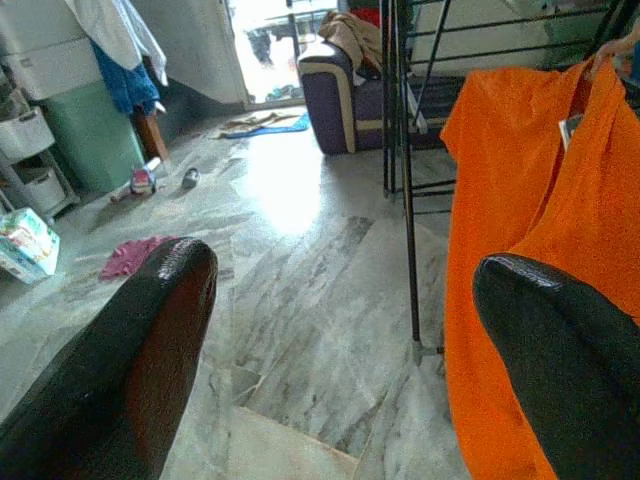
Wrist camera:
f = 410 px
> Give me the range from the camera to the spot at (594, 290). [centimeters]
7.4 cm.
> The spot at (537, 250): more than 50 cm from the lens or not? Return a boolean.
False
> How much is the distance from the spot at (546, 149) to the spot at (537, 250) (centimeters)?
9.6 cm.
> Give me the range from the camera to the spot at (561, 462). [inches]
2.9 in.
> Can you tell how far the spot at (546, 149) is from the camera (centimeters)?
36.4 cm.
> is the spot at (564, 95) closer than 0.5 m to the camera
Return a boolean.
True
